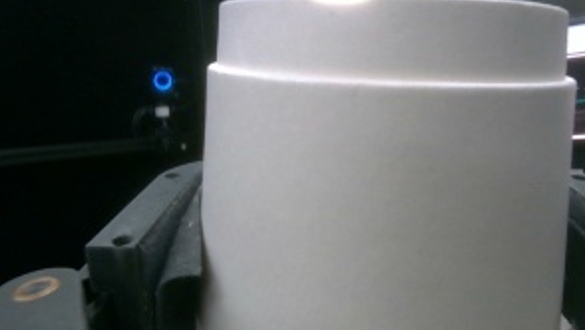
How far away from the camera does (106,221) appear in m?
1.349

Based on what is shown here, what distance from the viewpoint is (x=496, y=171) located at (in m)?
0.058

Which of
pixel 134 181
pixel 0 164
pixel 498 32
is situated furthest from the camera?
pixel 134 181

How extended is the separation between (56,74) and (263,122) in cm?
132.5

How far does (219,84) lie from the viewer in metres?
0.071

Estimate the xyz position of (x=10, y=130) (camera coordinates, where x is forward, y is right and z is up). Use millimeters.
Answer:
(1137, -705, 88)

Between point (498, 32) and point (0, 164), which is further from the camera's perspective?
point (0, 164)

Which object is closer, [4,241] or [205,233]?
[205,233]

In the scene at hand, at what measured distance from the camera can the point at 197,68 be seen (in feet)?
4.839

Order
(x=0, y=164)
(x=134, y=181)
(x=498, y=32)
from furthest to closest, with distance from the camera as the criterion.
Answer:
(x=134, y=181) → (x=0, y=164) → (x=498, y=32)

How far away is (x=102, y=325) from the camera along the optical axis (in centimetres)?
6.7

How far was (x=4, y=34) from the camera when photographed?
110.6cm

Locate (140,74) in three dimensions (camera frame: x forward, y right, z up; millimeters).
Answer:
(1384, -472, 283)

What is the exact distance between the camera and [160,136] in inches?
56.37

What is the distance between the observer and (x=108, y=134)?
1.328 meters

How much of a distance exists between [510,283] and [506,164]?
1.9 cm

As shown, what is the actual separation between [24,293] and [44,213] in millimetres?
1318

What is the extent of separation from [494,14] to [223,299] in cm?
5.9

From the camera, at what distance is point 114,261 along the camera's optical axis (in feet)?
0.221

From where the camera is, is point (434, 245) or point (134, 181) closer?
point (434, 245)

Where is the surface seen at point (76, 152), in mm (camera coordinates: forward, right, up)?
(1245, -596, 36)

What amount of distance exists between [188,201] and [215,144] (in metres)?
0.019

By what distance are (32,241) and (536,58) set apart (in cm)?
136.9
